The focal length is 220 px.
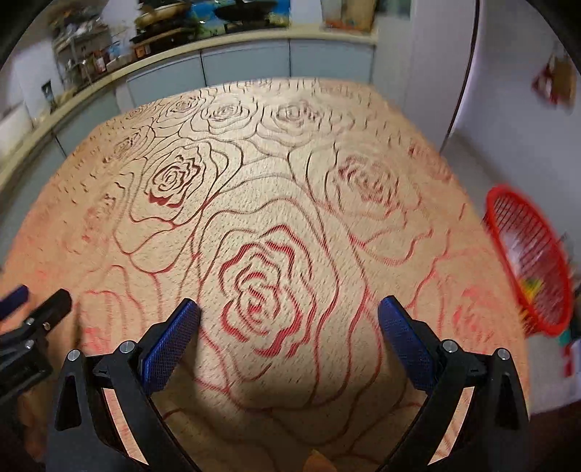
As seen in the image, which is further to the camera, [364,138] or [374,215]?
[364,138]

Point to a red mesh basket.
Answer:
[527, 261]

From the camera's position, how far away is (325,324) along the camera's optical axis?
105 millimetres

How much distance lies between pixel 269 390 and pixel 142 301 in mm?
89

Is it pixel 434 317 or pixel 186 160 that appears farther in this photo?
pixel 186 160

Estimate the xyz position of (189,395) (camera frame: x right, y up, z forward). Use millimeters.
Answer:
(-49, -77, 82)

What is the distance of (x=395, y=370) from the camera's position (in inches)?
3.46

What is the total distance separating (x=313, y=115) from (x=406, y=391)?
10.86 inches

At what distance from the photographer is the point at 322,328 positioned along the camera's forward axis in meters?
0.104

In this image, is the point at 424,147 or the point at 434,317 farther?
the point at 424,147

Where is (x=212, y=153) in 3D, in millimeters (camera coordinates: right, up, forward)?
(-73, 81, 194)

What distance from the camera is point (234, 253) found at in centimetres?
13.0

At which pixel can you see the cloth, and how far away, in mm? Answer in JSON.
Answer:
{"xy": [261, 291], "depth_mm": 116}

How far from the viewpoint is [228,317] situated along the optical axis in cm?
10.7

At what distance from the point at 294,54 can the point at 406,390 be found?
101.3 cm

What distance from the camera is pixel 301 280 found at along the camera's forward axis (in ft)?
0.394

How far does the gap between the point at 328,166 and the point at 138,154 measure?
0.220 meters

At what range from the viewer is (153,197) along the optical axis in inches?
6.40

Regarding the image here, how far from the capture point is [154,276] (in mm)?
121
